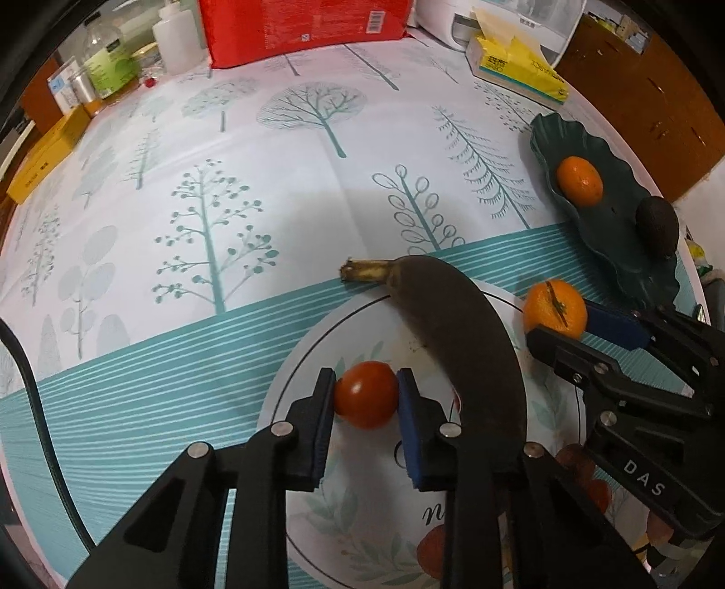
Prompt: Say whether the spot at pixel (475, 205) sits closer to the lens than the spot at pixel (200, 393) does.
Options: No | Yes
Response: No

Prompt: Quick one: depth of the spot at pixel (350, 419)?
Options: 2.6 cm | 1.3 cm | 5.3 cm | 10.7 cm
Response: 10.7 cm

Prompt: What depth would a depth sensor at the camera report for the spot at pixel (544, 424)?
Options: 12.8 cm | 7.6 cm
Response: 12.8 cm

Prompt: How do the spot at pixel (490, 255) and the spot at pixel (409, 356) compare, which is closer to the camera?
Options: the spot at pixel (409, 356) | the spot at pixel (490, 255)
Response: the spot at pixel (409, 356)

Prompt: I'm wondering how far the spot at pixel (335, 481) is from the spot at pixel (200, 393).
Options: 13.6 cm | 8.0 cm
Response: 8.0 cm

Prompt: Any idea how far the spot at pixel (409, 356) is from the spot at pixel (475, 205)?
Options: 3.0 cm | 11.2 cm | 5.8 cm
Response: 11.2 cm

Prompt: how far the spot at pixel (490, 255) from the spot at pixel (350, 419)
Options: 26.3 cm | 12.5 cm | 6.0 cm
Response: 12.5 cm

